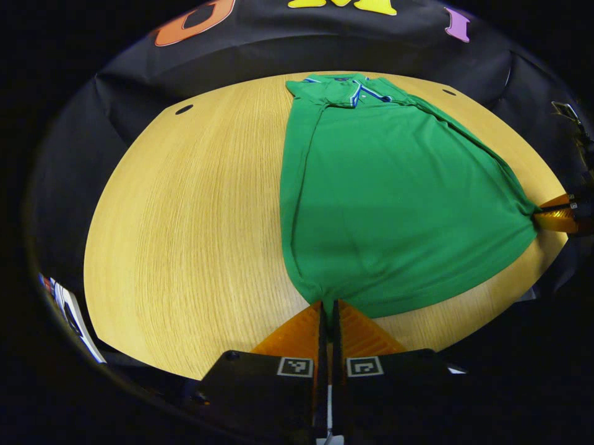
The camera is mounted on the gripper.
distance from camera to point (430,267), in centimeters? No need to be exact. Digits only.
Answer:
14
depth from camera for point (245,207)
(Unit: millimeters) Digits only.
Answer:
193
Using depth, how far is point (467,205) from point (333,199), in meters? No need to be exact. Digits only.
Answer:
0.15
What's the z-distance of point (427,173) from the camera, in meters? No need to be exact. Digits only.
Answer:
0.18
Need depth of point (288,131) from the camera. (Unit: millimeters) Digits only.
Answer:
248
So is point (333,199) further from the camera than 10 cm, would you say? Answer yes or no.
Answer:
Yes
